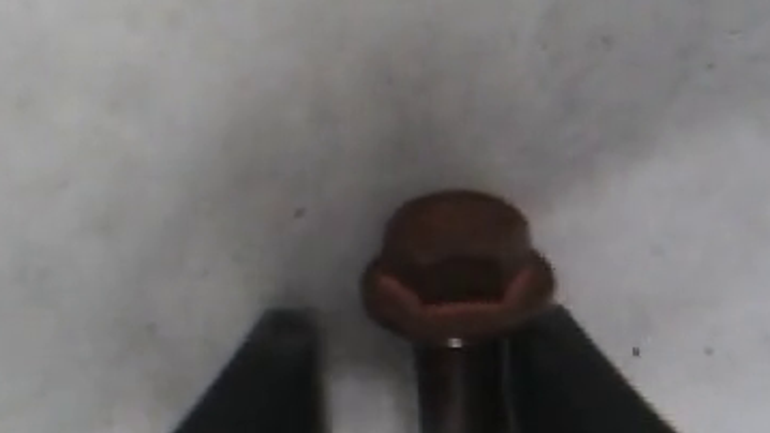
Q: Estimate how far from the lens the copper hex-head bolt @ <455, 277> is. (Unit: metres)
A: Roughly 0.111 m.
Q: How wide does the copper hex-head bolt @ <455, 277> measure? (Unit: metres)
A: Roughly 0.020 m.
